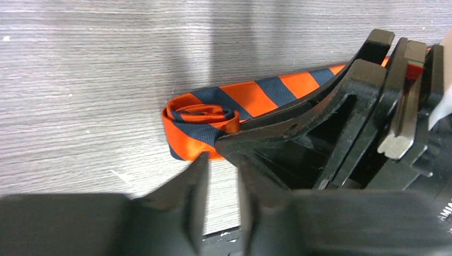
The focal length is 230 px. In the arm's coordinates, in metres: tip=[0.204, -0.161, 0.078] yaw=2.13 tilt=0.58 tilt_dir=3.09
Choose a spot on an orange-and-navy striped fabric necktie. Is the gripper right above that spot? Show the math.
Orange-and-navy striped fabric necktie: pixel (203, 114)
Where the gripper would land: (196, 121)
Gap right in the picture ≈ -0.002 m
Gap up in the picture ≈ 0.017 m
Picture right, in the arm's axes = (cos(yaw), sin(yaw)) = (cos(2.13), sin(2.13)) = (-0.531, 0.848)
Picture up, in the arm's axes = (-sin(yaw), cos(yaw)) = (-0.848, -0.531)
Move = gap right · picture right + gap up · picture up = -0.002 · (-0.531, 0.848) + 0.017 · (-0.848, -0.531) = (-0.013, -0.011) m
Goal = tip + move = (0.204, -0.161) + (-0.013, -0.011) = (0.191, -0.172) m
Length of the move = √((-0.013)² + (-0.011)²) = 0.017 m
Lined up (within 0.02 m)? 0.017 < 0.02, so yes
